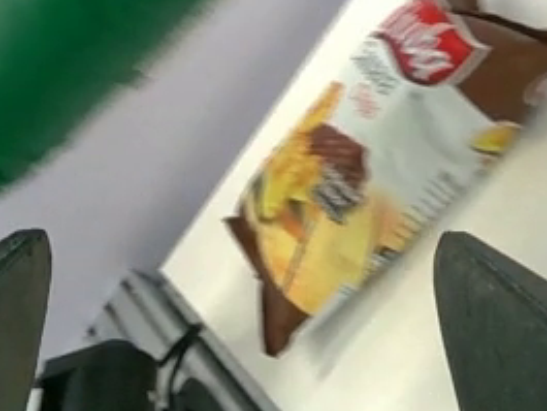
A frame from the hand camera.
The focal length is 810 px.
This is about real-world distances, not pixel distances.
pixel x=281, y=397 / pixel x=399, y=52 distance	0.252 m
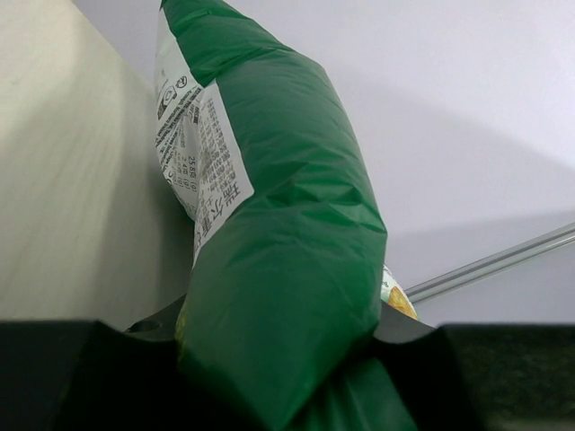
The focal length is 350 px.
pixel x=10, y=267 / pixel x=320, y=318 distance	0.100 m
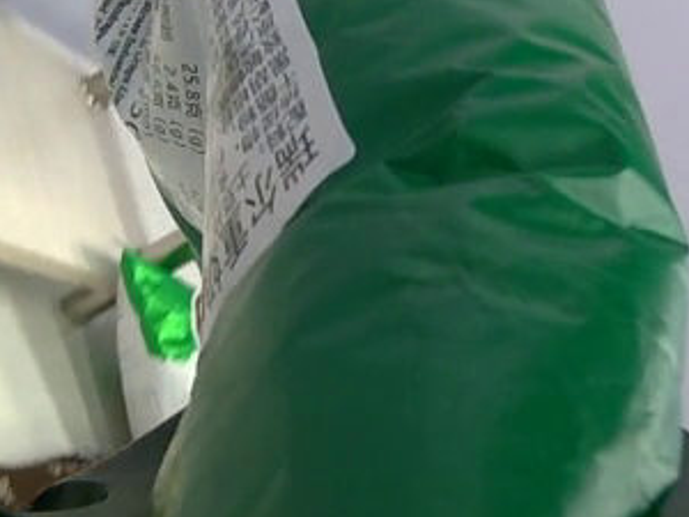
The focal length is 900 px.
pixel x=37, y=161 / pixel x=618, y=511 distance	0.579 m
